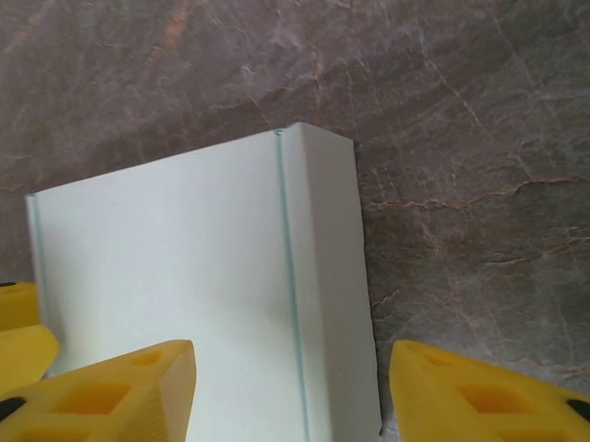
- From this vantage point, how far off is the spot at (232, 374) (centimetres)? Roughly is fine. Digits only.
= 12
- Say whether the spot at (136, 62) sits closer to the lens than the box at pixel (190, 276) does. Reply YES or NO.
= NO
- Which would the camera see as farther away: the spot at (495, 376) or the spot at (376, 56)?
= spot at (376, 56)
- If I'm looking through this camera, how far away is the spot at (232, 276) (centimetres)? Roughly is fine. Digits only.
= 12
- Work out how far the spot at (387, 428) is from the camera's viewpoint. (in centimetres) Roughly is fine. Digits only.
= 14
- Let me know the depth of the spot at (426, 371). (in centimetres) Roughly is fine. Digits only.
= 7
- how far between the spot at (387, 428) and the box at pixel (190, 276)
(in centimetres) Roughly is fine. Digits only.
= 9
